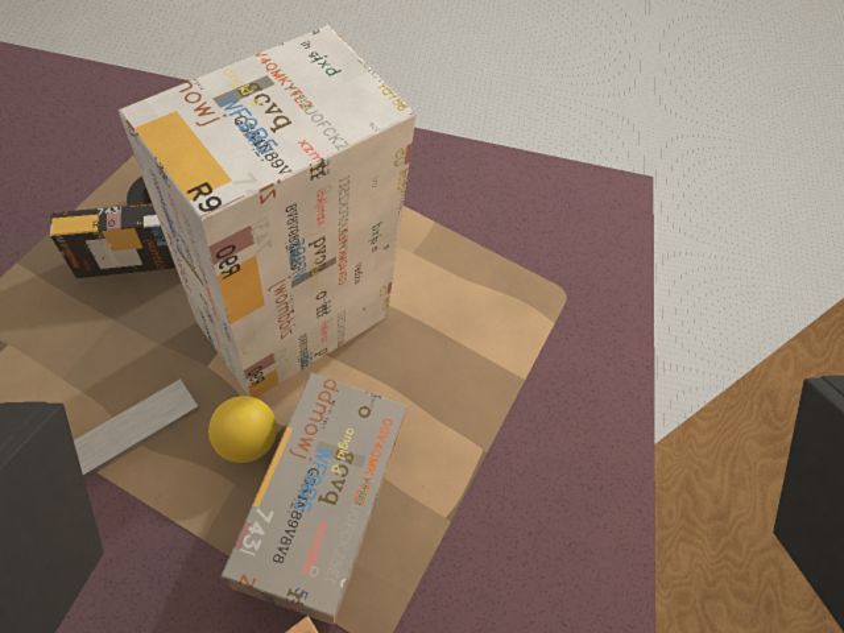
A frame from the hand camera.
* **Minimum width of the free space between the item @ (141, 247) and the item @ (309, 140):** 33 mm
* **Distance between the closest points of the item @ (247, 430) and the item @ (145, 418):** 19 mm
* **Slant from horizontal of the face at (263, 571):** 0 deg
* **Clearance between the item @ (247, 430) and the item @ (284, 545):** 9 mm
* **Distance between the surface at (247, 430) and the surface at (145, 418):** 75 mm
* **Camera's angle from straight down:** 30 deg
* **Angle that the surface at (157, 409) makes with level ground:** 0 deg
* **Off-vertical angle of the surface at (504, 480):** 90 deg
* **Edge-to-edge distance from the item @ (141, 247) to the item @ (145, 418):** 89 mm
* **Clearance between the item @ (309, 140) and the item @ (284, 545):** 23 mm
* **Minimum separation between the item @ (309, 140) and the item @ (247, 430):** 6 mm
